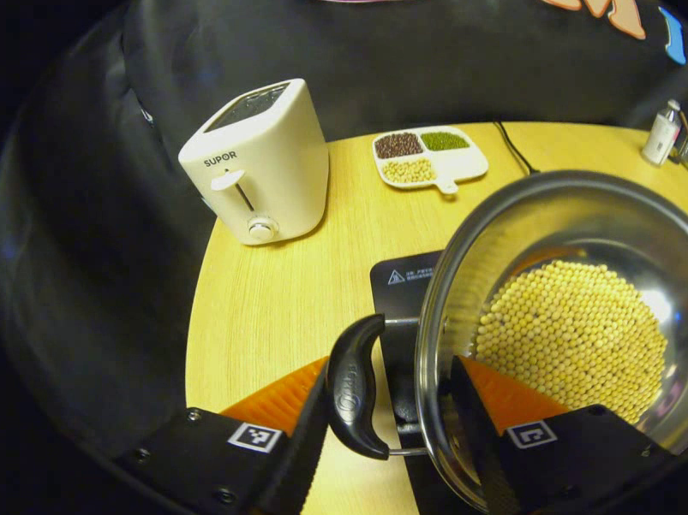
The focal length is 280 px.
The nearer to the camera, of the round wooden worktop near (270, 304) and the white toaster near (256, 163), is the white toaster.
Along the camera's viewing axis, the spot at pixel (191, 253) is 51 cm out.
The pot near (578, 329) has a depth from the camera of 14 cm.
The camera sees the spot at pixel (522, 342) at a depth of 15 cm.
The white toaster near (256, 163) lies at a distance from the black induction cooktop near (403, 279) of about 17 cm.
The camera's distance to the black induction cooktop near (403, 279) comes out to 21 cm.
